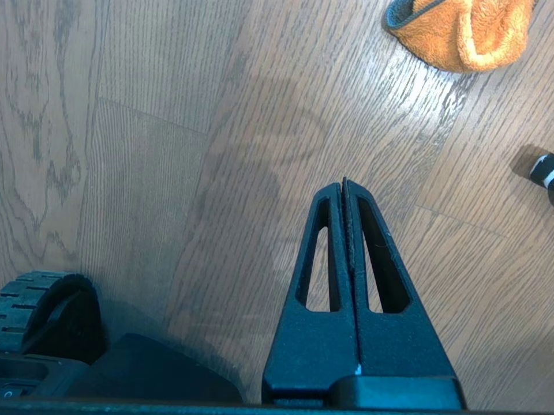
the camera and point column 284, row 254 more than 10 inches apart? yes
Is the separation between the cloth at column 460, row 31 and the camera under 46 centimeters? yes
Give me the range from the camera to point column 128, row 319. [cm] 53.4 centimeters
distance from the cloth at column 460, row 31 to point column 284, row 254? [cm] 30.5 centimeters
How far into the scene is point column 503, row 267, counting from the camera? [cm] 43.5 centimeters
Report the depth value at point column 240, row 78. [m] 0.400 meters
